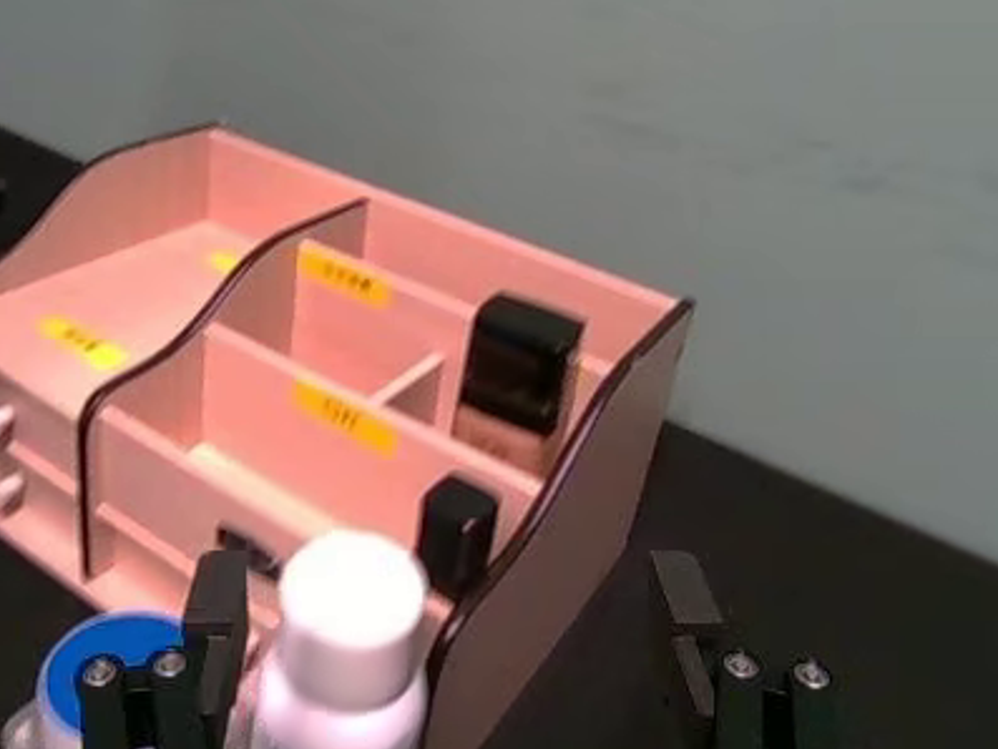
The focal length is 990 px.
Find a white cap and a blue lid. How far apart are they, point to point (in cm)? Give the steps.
White cap: at (353, 589), depth ≈ 23.6 cm
Blue lid: at (131, 634), depth ≈ 32.5 cm
Difference in the image plane ≈ 8.9 cm
Depth difference = 32.5 - 23.6 = 8.9 cm
Total distance = √(difference in the image plane² + depth difference²) = √(8.9² + 8.9²) = 12.6 cm
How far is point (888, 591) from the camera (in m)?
0.47
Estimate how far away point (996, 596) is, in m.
0.47
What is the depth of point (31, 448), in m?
0.41
